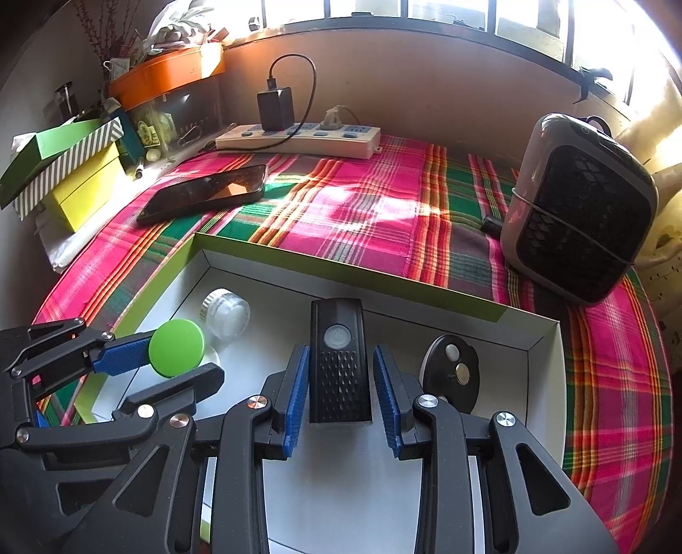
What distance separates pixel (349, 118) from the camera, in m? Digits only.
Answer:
0.36
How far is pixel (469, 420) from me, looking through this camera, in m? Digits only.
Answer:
0.07
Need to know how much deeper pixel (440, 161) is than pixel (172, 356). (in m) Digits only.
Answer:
0.21
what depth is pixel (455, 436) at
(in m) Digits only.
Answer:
0.06
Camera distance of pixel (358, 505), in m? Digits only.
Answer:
0.09
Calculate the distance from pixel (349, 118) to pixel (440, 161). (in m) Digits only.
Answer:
0.16
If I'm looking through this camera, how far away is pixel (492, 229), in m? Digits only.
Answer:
0.21
